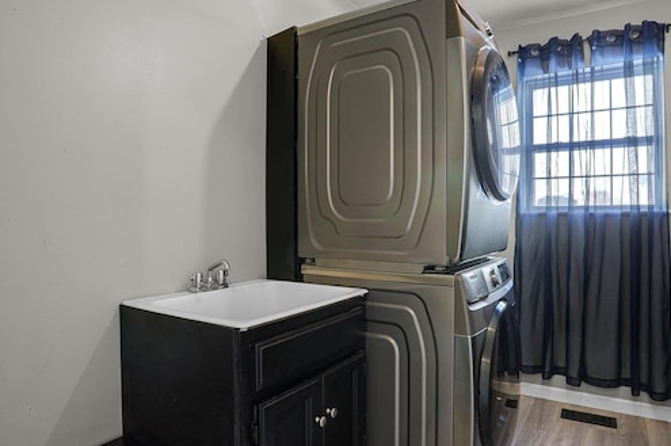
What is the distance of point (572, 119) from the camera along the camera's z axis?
2.77m

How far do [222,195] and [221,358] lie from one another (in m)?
0.92

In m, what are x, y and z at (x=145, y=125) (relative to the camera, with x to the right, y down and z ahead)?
(-0.70, -0.37, 1.60)

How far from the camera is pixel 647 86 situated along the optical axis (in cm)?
256

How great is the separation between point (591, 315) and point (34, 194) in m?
3.07

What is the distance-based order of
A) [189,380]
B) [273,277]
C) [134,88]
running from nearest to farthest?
[189,380] → [134,88] → [273,277]

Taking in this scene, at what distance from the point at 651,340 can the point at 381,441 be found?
203 centimetres

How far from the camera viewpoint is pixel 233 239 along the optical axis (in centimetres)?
198

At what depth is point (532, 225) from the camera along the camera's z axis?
2933 mm

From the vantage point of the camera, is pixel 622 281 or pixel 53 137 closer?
pixel 53 137

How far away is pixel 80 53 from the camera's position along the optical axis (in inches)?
55.7

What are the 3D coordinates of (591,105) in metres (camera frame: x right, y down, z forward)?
(1.78, -0.82, 2.72)

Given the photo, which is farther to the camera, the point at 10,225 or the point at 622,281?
the point at 622,281

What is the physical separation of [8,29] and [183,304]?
1008 millimetres

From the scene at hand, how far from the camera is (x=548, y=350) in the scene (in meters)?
2.87

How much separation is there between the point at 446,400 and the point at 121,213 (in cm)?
139

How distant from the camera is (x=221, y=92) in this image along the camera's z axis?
6.26ft

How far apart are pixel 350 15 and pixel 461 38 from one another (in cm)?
57

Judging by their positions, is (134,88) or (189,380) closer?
(189,380)

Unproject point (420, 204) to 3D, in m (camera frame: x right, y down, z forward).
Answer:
(0.35, -0.08, 1.66)

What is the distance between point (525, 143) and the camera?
296cm

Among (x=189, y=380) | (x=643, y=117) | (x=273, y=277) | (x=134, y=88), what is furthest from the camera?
(x=643, y=117)

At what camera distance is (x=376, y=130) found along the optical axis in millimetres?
1792
